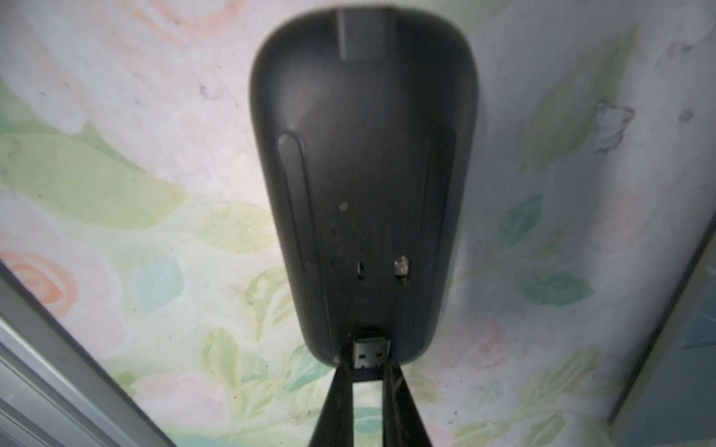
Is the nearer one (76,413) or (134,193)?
(134,193)

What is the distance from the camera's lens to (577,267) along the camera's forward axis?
0.111m

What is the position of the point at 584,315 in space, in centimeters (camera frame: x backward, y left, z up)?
(-12.4, -11.0, -3.9)

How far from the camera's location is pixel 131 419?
0.143 meters

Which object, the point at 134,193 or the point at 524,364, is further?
the point at 524,364

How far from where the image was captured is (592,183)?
0.312 feet

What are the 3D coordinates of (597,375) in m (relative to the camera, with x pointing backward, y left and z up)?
(-0.145, -0.136, -0.078)

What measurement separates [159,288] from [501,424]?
20.6cm

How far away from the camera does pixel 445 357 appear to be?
132 millimetres

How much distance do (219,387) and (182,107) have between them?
129mm

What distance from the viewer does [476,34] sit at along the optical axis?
7.4 centimetres

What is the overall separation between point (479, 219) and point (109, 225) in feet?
0.464

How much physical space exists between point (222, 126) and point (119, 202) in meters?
0.048

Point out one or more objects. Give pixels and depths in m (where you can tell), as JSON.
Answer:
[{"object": "black mouse", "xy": [364, 174]}, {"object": "wireless mouse receiver", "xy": [371, 354], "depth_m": 0.095}]

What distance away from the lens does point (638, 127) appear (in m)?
0.087

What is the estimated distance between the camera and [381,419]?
15.3cm

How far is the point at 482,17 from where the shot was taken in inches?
2.85

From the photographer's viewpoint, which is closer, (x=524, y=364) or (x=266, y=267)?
(x=266, y=267)
